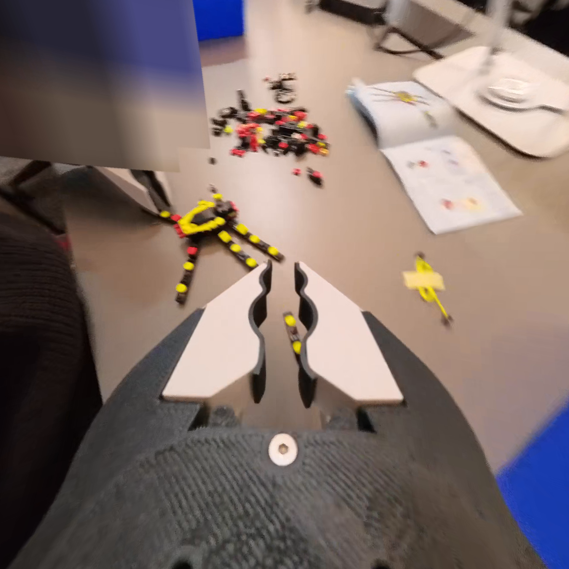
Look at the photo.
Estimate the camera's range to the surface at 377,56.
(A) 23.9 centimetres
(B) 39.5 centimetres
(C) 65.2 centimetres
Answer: (B)
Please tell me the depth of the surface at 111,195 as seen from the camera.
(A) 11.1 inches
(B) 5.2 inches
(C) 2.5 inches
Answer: (A)
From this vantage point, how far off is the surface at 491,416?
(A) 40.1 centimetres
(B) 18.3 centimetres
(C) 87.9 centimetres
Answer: (B)
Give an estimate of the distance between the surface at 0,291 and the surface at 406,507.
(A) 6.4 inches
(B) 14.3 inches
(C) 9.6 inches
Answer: (C)
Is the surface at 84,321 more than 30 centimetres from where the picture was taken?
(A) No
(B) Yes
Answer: (A)
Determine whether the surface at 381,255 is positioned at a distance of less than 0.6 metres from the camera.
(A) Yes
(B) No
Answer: (A)
